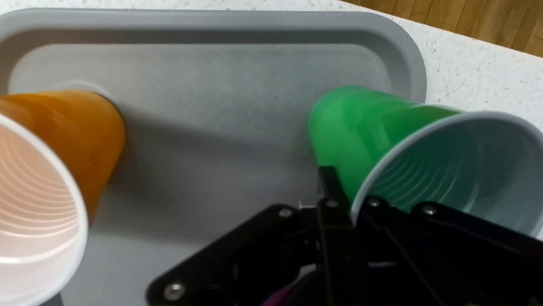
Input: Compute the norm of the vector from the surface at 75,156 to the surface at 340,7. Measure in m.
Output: About 0.189 m.
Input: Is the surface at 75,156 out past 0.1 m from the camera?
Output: Yes.
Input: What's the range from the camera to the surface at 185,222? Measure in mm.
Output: 268 mm or so.
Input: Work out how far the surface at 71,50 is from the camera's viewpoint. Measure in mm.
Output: I'd estimate 216 mm.
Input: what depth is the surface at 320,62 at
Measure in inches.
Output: Roughly 9.5 in from the viewpoint.
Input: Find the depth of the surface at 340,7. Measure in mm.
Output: Estimated at 232 mm.
